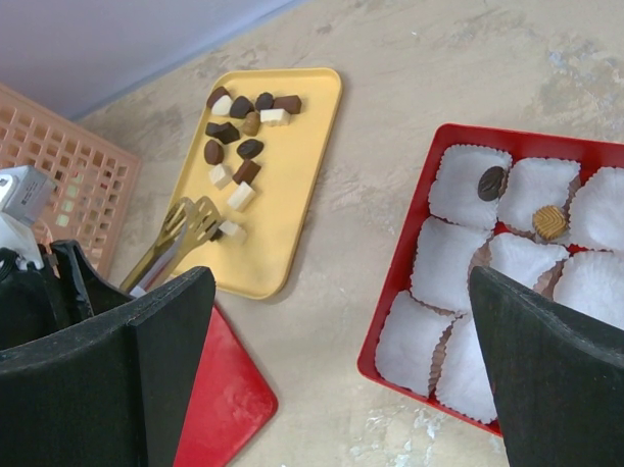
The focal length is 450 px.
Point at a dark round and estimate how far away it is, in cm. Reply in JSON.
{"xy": [490, 184], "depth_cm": 42.8}
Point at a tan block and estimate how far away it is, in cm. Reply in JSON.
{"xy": [549, 222], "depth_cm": 39.3}
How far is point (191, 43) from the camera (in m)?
0.727
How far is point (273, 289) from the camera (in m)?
0.516
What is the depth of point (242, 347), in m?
0.512
